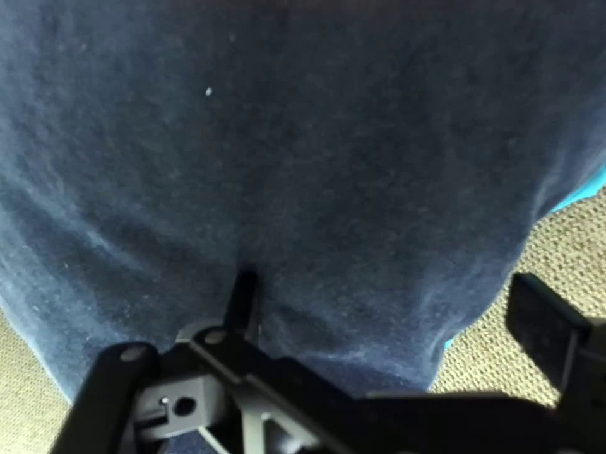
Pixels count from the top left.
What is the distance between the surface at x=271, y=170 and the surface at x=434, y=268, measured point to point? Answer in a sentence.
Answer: distance from the surface at x=271, y=170 to the surface at x=434, y=268 is roughly 59 mm
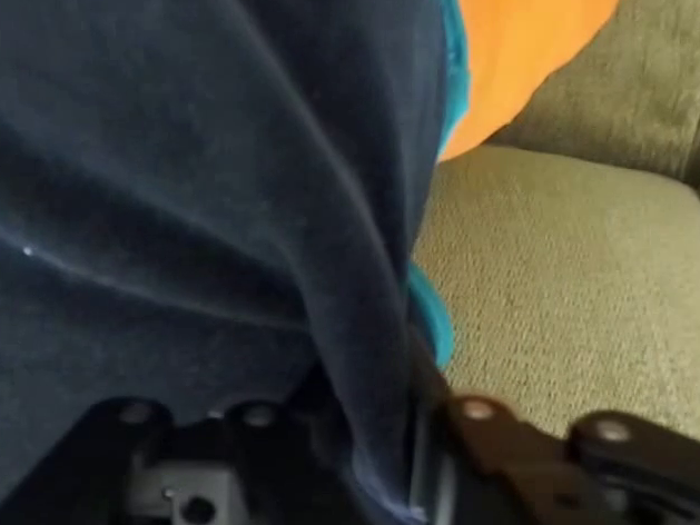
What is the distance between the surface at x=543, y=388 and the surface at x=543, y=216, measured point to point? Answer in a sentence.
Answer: distance from the surface at x=543, y=388 to the surface at x=543, y=216 is roughly 147 mm
